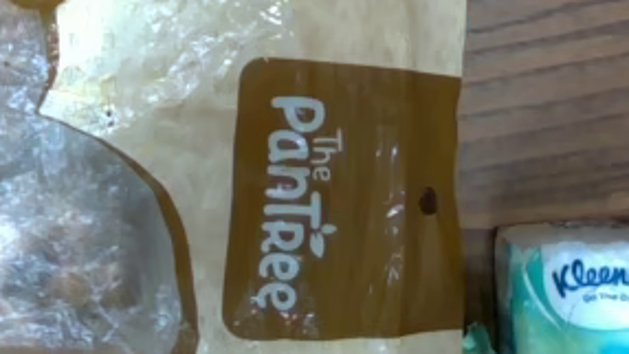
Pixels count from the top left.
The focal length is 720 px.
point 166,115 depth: 17 centimeters
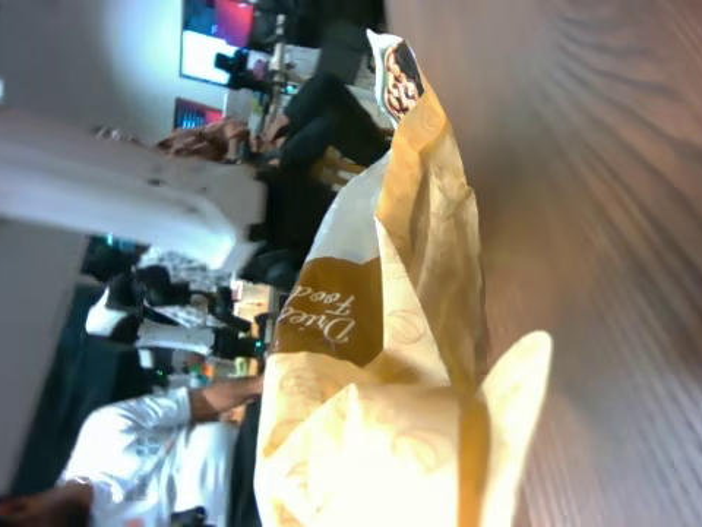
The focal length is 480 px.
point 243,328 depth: 141 centimeters
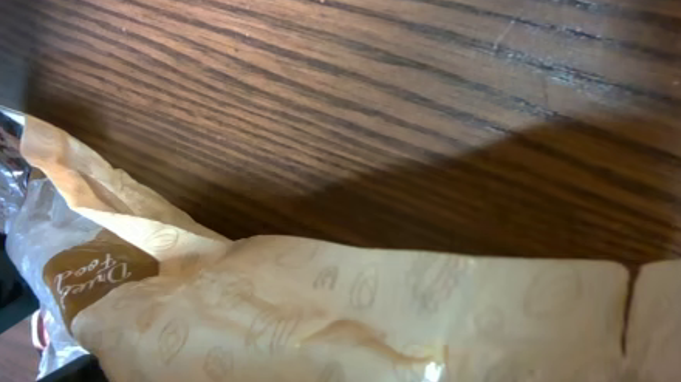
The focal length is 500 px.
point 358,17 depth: 10 centimeters
